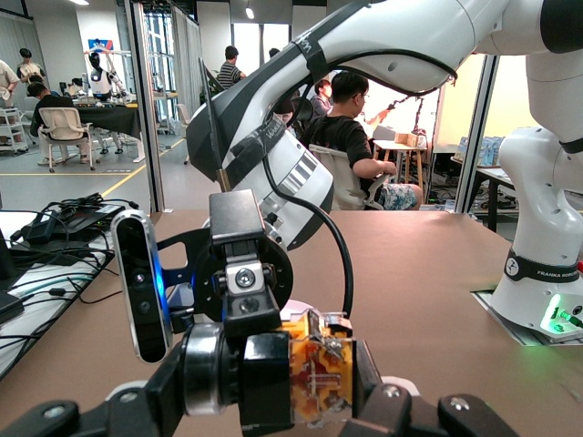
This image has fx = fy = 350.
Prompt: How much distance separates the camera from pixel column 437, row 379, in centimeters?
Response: 59.9 cm

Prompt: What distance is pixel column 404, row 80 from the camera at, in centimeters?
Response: 40.6 cm

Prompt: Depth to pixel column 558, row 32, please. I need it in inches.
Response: 15.2 in

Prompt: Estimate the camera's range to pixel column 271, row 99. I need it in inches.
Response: 15.2 in

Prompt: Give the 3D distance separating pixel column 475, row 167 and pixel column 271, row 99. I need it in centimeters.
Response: 121.6 cm

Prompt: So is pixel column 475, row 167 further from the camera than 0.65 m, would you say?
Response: yes

